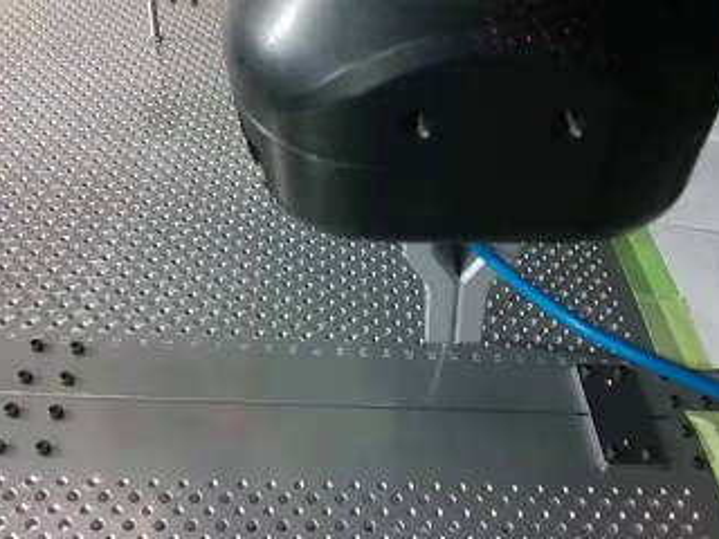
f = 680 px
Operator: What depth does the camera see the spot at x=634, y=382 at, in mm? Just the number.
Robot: 586
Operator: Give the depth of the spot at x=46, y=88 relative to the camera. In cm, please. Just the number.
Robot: 81.1
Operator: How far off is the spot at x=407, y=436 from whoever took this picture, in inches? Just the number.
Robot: 20.8
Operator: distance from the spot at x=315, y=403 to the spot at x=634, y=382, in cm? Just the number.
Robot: 28.0
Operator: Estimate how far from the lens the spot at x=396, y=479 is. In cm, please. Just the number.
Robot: 50.1
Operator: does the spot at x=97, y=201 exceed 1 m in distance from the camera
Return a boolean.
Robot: false
